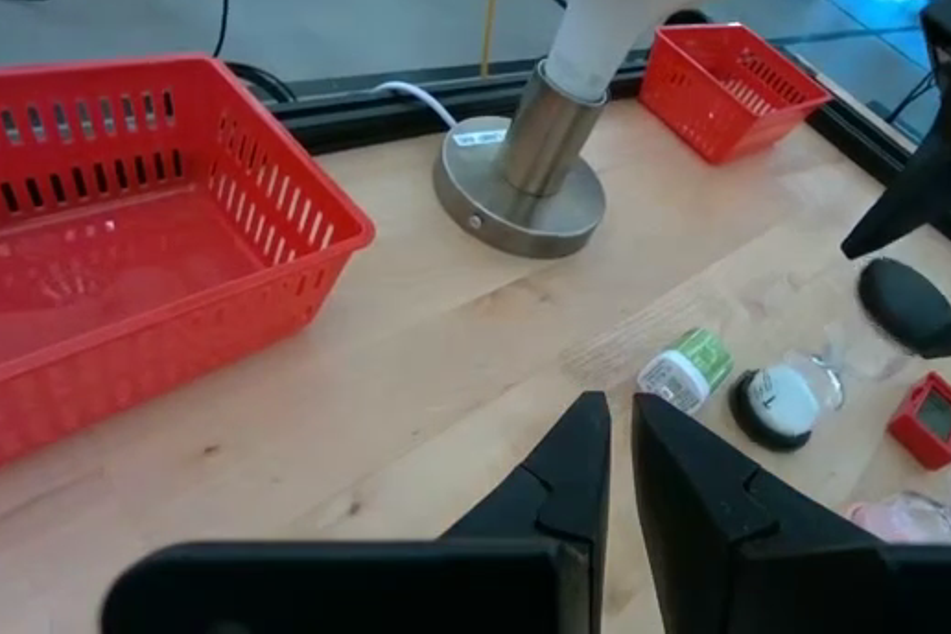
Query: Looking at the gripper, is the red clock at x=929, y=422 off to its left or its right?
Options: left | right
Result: right
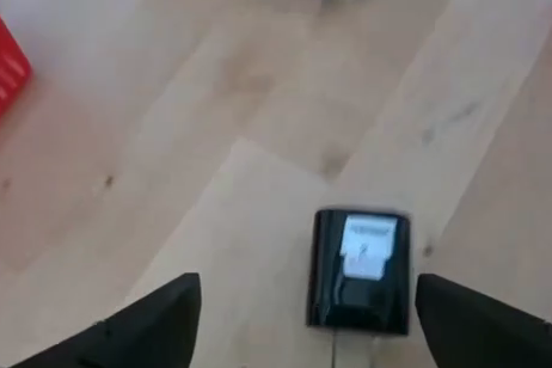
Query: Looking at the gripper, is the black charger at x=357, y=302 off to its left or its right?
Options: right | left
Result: right
